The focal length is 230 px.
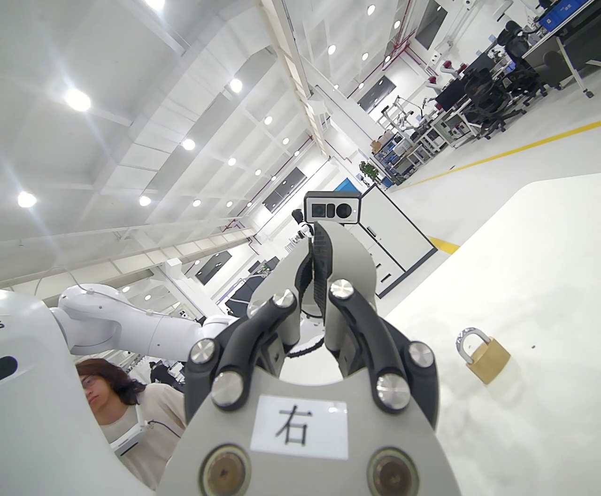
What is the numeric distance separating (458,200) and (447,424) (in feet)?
10.301

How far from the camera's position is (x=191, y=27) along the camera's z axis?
2.351m

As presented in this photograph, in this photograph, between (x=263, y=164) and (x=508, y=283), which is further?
(x=263, y=164)

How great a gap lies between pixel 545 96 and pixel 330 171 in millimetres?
4173

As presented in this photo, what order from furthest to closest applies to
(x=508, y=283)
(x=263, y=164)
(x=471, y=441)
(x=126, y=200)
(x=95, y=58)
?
1. (x=263, y=164)
2. (x=126, y=200)
3. (x=95, y=58)
4. (x=508, y=283)
5. (x=471, y=441)

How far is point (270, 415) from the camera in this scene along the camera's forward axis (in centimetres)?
5.9

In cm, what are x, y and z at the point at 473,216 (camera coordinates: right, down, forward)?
(163.5, -20.5, 218.0)

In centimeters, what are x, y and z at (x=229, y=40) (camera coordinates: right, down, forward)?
(-95.7, -241.5, 262.5)

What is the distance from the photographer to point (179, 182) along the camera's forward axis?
3980 mm

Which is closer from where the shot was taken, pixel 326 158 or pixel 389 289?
pixel 389 289

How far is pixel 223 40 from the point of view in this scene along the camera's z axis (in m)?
2.571

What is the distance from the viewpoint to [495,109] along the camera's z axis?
3.423m

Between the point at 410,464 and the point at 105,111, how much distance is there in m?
3.448

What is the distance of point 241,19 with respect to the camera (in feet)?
8.283

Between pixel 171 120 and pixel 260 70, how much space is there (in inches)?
63.37

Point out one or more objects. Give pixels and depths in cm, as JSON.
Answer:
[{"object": "brass padlock", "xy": [483, 357], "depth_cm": 24.4}]

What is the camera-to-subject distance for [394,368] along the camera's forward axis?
6.4cm

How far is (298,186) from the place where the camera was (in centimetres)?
603.2
